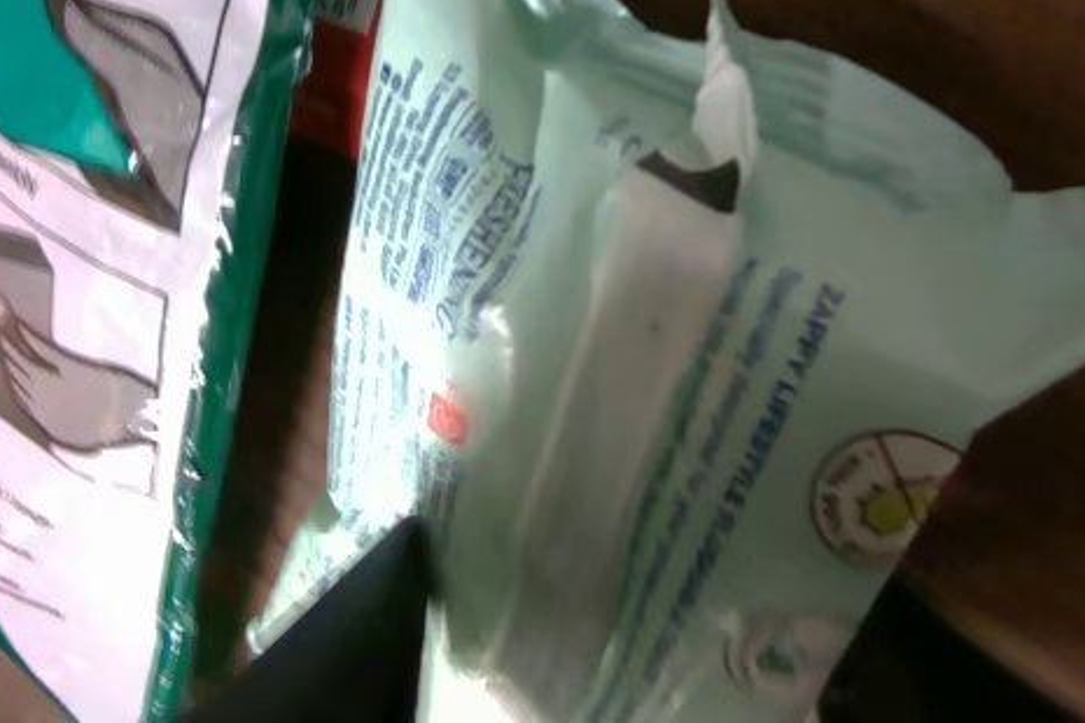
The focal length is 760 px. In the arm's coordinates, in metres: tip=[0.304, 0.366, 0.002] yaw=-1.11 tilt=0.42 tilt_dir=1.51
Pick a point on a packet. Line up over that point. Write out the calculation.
Packet: at (85, 10)
Going straight down, the gripper lands at: (597, 577)
Error right in the picture: about -0.058 m
Error up in the picture: about 0.069 m
Picture right, in the arm's axes = (cos(yaw), sin(yaw)) = (cos(-1.11), sin(-1.11)) = (0.445, -0.896)
Picture up, in the arm's axes = (-sin(yaw), cos(yaw)) = (0.896, 0.445)
Move = error right * picture right + error up * picture up = -0.058 * (0.445, -0.896) + 0.069 * (0.896, 0.445) = (0.036, 0.083) m
Target = tip + move = (0.304, 0.366) + (0.036, 0.083) = (0.340, 0.449) m
Length of the move = sqrt(0.036^2 + 0.083^2) = 0.090 m
Lined up to begin with (within 0.02 m)? 0.090 >= 0.02, so no
